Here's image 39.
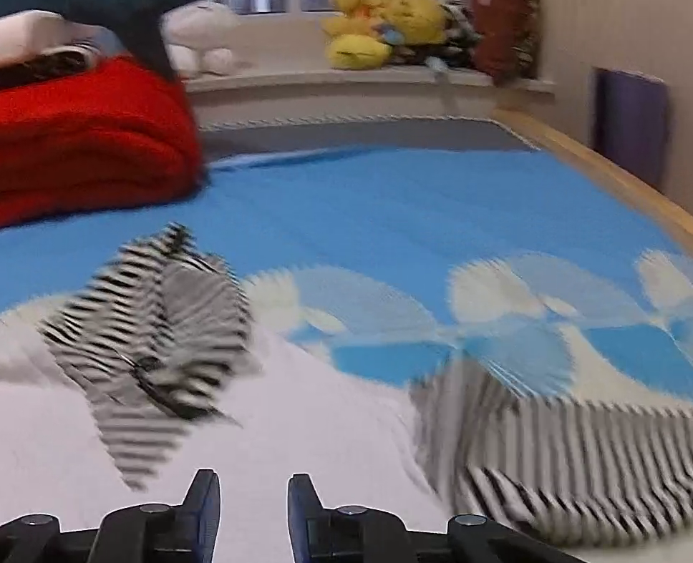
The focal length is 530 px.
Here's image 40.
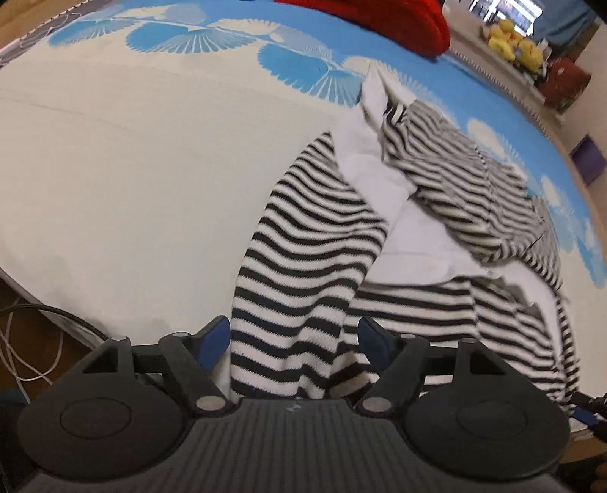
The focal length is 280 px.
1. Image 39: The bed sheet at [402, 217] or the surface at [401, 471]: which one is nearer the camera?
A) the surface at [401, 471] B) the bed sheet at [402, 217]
A)
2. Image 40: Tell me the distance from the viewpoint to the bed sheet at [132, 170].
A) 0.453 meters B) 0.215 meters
B)
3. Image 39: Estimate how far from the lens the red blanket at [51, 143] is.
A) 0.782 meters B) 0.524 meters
A)
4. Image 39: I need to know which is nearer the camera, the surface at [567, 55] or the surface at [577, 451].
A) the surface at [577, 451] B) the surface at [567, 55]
A)
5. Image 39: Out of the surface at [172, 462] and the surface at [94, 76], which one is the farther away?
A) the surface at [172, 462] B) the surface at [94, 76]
B)
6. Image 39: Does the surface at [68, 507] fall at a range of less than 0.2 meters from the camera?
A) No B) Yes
A)
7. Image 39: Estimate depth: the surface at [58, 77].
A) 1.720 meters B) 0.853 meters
B)
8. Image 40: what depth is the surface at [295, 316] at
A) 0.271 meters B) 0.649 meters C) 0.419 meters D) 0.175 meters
D)
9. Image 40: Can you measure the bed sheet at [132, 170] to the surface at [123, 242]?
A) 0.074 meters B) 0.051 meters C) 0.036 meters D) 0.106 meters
A)
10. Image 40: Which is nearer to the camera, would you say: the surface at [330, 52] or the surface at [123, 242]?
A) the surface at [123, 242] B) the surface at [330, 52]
A)
